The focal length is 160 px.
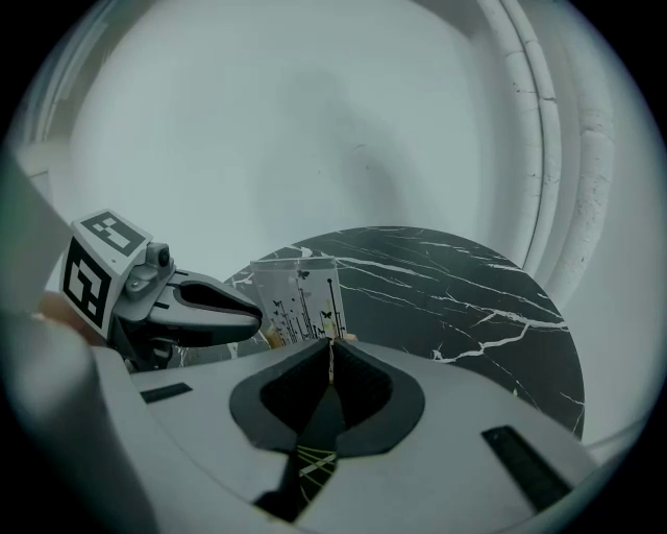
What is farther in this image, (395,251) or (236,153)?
(236,153)

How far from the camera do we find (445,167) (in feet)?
1.477

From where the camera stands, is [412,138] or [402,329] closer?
[402,329]

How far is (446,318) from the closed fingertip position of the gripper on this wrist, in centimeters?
18.4

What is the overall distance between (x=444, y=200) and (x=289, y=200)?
593mm

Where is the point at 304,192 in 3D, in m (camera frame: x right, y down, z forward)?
(-0.105, -0.261, 0.529)

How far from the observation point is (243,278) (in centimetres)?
44.4

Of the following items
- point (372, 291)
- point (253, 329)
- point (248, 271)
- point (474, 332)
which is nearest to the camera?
point (253, 329)

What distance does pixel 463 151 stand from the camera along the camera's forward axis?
0.410 m

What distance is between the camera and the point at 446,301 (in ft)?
0.688

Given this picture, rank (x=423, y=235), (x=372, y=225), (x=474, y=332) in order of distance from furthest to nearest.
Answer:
(x=372, y=225)
(x=423, y=235)
(x=474, y=332)

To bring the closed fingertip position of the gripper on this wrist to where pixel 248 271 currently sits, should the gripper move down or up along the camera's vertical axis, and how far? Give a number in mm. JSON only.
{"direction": "up", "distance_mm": 33}

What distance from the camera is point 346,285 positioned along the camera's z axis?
0.309 meters

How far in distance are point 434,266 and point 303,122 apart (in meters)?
0.579

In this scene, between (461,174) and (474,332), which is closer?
(474,332)

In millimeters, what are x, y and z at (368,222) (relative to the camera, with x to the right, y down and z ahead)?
(129, -161, 574)

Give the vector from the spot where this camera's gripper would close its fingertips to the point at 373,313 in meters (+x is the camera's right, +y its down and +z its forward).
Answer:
(0.068, 0.021, 0.126)

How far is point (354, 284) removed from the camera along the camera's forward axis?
12.01 inches

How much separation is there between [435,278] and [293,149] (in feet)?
1.858

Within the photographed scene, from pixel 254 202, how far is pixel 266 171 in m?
0.127

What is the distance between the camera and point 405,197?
0.520m

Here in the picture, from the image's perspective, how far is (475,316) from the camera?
0.561 feet

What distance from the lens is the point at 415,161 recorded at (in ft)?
1.492

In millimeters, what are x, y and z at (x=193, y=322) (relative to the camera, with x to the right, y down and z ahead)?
(-111, 45, 95)

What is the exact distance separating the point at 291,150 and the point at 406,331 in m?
0.602

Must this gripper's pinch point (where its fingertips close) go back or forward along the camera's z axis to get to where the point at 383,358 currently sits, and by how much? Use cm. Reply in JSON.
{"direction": "back", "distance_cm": 2.7}

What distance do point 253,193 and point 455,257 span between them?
26.27 inches
